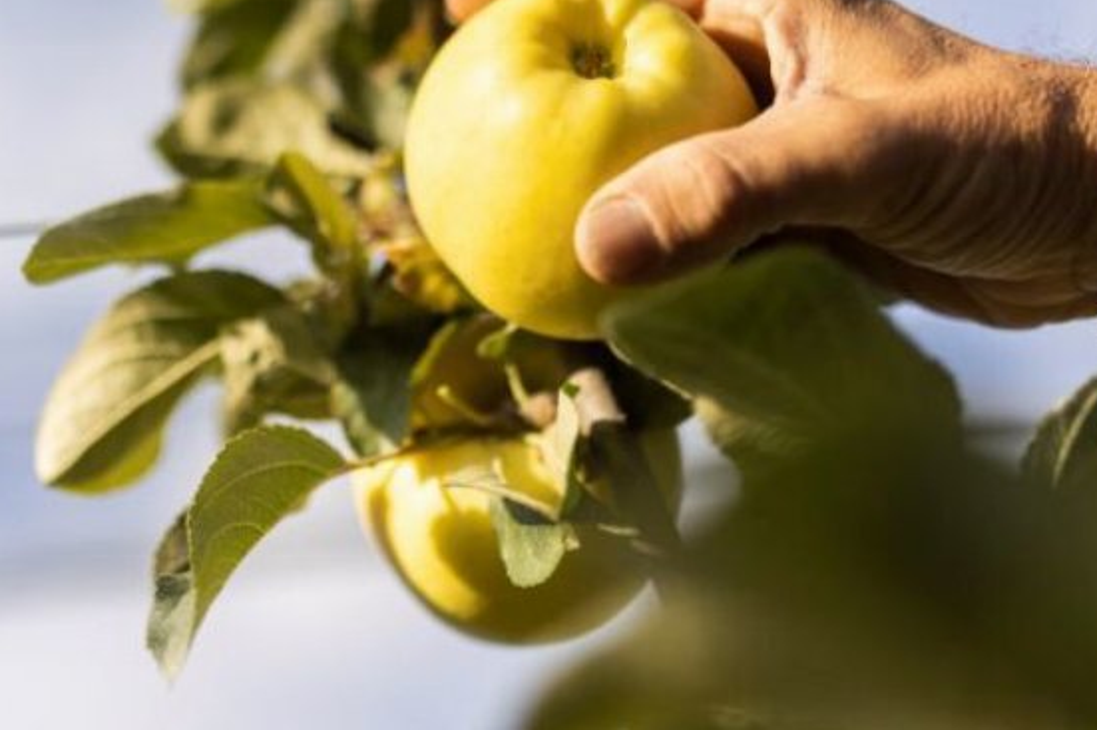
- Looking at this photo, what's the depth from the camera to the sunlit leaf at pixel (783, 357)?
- The distance between the lens and the sunlit leaf at pixel (783, 357) is 0.527m.
